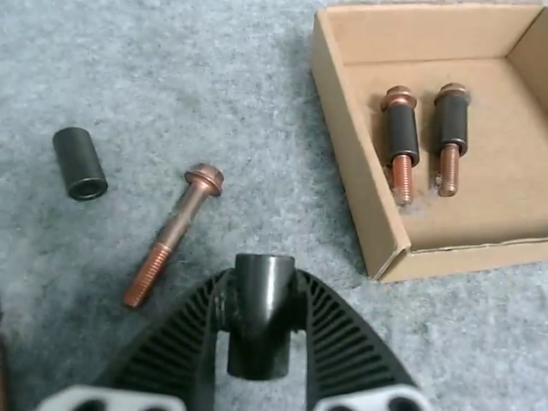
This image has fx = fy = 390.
What's the depth to the cardboard box near (347, 154)? I need it in inches.
8 in
Please tell me the depth of the surface at (20, 308) as seen from the camera. I need it in inches.
6 in
How far is the surface at (222, 377) beyond the black sleeve near (255, 329) as seen from the camera? I need it in inches.
2 in
How far does the surface at (449, 241) lie from the point of view of this shot? I need it in inches.
8 in
Straight-line distance, the loose bolt near (173, 234) to the black sleeve near (255, 329)? I need it in inches.
3 in
Going by depth from the camera, is the surface at (295, 348) the nearer one relative to the surface at (381, 360)? True or false?
false
Compute the depth of the loose bolt near (173, 234) in camera coordinates. I need it in inches.
7 in
